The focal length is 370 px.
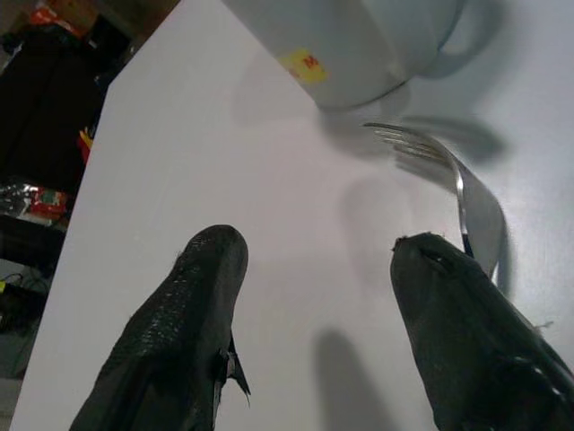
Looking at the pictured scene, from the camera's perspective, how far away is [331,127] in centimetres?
19.7

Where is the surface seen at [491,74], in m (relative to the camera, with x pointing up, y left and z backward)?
(0.060, -0.085, -0.151)

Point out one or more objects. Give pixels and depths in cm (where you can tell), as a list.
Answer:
- mug (358,45)
- metal fork (466,193): 11.8 cm

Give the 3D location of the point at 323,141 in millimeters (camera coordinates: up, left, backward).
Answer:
(41, -18, -197)

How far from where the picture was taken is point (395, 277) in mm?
98

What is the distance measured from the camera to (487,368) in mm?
60

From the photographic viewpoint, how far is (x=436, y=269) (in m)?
0.078

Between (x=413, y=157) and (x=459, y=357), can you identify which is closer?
(x=459, y=357)

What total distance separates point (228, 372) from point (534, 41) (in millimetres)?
166

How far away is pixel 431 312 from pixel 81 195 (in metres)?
0.443

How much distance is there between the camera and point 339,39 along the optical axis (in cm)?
15.0

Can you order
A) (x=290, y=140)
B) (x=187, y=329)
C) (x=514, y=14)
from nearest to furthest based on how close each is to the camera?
1. (x=187, y=329)
2. (x=514, y=14)
3. (x=290, y=140)

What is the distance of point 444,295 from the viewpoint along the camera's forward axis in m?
0.074

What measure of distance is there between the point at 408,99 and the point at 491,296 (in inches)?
5.03

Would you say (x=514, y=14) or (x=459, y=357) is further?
(x=514, y=14)

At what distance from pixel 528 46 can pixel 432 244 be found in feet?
0.378

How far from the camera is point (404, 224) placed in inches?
5.84

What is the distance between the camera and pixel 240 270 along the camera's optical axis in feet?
0.322
